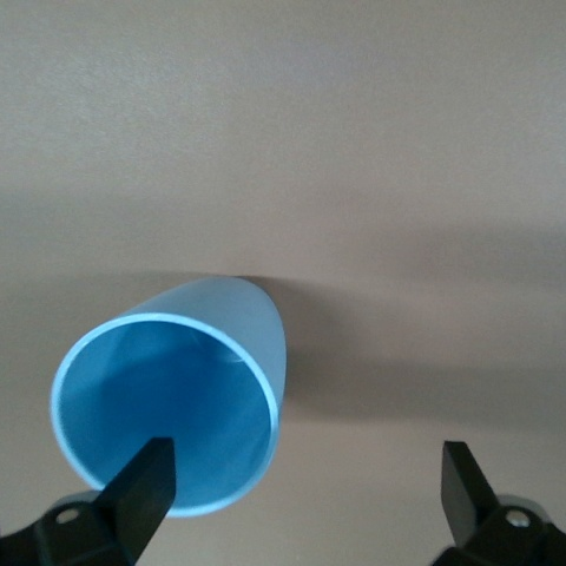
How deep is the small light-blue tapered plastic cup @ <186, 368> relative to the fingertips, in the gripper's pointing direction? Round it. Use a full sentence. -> Along where the gripper points, the separation between its tips and the small light-blue tapered plastic cup @ <186, 368> is 0.08 m.
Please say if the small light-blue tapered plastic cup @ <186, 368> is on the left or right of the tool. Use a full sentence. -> Relative to the gripper, the small light-blue tapered plastic cup @ <186, 368> is on the left.
